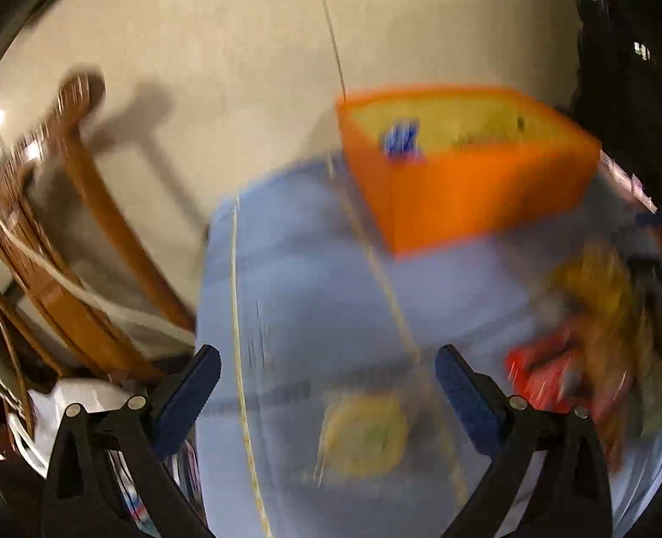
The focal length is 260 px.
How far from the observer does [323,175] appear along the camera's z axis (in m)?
0.361

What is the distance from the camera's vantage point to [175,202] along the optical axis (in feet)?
1.301

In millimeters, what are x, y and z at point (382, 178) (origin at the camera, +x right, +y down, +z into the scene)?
(48, -84, 232)

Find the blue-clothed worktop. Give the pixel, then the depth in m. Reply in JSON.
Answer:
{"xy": [297, 292], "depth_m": 0.244}

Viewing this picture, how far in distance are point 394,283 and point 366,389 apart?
100 millimetres

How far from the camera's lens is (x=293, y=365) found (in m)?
0.200

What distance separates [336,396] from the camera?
0.181 meters

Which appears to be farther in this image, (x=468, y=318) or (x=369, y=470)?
(x=468, y=318)

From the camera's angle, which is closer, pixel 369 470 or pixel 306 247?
pixel 369 470

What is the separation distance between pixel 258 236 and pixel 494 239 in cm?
27.2

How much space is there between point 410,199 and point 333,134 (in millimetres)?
225

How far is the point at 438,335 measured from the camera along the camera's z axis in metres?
0.198

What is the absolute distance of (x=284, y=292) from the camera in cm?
24.7

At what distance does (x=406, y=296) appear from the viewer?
0.226 metres

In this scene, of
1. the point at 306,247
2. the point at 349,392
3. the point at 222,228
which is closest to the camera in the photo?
the point at 349,392

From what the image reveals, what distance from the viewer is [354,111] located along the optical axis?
0.349 m

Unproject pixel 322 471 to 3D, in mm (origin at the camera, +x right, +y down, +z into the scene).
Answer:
(-5, 142, 145)

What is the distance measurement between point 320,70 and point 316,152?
0.138 metres
